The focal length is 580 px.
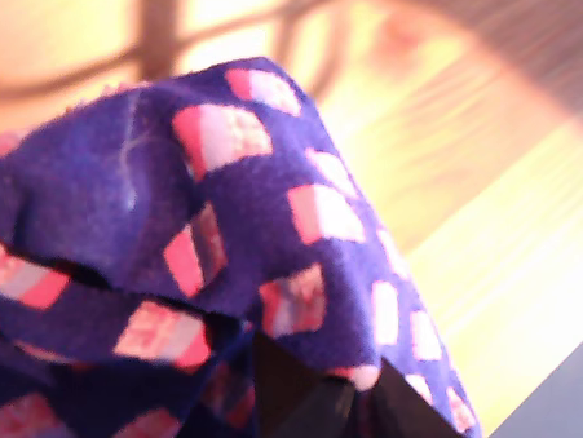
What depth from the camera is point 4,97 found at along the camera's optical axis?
0.159 meters

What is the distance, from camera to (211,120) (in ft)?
0.425

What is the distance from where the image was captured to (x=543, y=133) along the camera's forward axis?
223 millimetres

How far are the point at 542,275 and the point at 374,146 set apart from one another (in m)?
0.094

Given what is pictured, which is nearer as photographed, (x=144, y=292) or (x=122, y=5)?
(x=144, y=292)

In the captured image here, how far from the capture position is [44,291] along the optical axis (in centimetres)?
13.5

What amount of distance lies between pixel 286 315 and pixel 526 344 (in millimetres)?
148

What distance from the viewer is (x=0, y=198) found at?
125mm

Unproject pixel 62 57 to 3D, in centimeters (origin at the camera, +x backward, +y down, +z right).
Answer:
(-16.3, -4.2, -5.9)

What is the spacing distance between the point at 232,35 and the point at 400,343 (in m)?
0.103

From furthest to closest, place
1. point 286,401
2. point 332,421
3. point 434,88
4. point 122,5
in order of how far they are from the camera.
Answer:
1. point 434,88
2. point 122,5
3. point 286,401
4. point 332,421

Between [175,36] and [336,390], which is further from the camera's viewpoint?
[175,36]

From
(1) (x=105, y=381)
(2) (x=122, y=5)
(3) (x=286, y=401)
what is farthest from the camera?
(2) (x=122, y=5)

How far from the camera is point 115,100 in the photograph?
0.131m

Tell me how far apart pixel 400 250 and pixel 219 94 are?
0.094m

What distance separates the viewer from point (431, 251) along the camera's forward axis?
0.687 feet

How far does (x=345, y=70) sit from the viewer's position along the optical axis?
19.1cm

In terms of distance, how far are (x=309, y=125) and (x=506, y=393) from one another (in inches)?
5.81

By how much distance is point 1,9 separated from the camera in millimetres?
158

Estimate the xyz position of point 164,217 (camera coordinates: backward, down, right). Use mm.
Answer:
(-131, 0, -27)

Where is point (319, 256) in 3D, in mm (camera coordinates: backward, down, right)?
(-122, 8, 6)

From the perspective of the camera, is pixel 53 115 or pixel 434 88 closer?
pixel 53 115

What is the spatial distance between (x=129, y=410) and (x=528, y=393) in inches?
6.52
